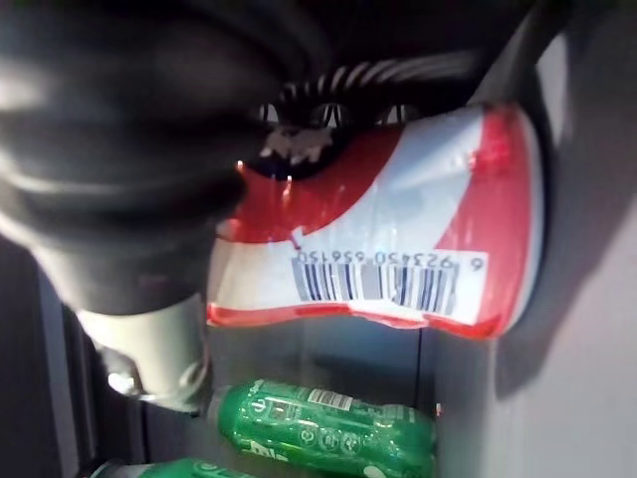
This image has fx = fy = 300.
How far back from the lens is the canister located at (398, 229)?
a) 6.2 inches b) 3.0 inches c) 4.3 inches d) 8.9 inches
b
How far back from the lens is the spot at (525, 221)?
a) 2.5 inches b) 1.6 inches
a
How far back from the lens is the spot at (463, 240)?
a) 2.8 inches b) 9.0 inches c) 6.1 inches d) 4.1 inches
a
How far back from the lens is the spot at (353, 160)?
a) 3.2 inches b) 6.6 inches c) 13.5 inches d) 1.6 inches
a
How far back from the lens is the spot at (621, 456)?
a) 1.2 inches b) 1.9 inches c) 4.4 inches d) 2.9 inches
b
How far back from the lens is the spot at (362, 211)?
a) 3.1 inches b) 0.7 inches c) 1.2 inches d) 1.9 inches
a
